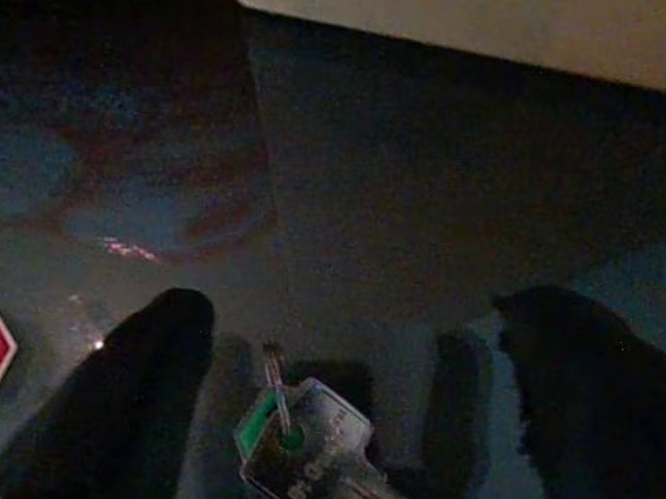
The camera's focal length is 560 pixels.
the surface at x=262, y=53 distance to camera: 15.9 centimeters.
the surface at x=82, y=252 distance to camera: 14.6 centimeters.
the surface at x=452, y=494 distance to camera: 13.4 centimeters.
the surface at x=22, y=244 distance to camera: 14.5 centimeters.
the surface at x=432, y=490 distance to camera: 13.4 centimeters.
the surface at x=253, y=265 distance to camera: 14.6 centimeters.
